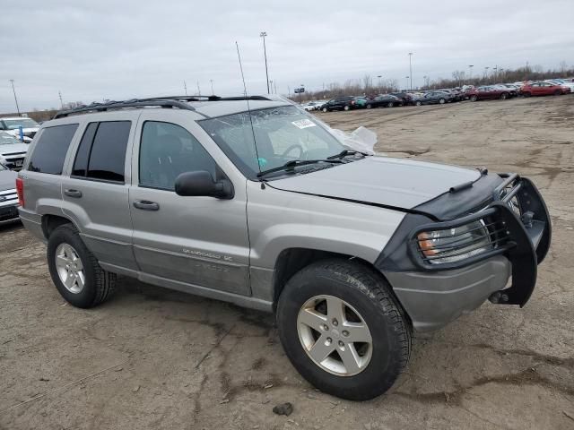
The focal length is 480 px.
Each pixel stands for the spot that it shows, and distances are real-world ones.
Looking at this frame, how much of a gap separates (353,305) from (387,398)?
0.71 meters

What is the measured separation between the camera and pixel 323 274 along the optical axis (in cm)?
286

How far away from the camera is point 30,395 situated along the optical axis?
131 inches

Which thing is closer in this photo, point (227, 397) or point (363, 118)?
point (227, 397)

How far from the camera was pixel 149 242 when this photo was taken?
3.78 metres

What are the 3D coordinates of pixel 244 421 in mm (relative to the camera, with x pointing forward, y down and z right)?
(2898, 1244, -256)

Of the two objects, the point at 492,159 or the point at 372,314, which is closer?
the point at 372,314

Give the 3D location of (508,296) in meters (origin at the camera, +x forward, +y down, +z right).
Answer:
(2.92, 0.50, 1.34)

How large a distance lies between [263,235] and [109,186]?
65.9 inches

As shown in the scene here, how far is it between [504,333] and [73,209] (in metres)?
3.80

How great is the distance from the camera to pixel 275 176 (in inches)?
131

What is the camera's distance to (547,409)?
9.16 ft

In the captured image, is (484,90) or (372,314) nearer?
(372,314)

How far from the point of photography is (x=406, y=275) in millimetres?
2604

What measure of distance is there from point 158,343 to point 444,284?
240 cm

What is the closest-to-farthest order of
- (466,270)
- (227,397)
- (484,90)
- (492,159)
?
(466,270)
(227,397)
(492,159)
(484,90)

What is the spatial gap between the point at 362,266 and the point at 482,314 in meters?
1.72

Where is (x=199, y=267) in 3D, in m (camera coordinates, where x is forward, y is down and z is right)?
(3.52, 0.38, -0.64)

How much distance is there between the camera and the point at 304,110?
4.46m

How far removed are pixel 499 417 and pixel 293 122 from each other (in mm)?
2654

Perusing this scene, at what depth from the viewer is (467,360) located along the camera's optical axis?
11.0 ft

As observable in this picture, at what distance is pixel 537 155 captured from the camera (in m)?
12.4

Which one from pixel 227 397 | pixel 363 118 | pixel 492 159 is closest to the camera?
pixel 227 397
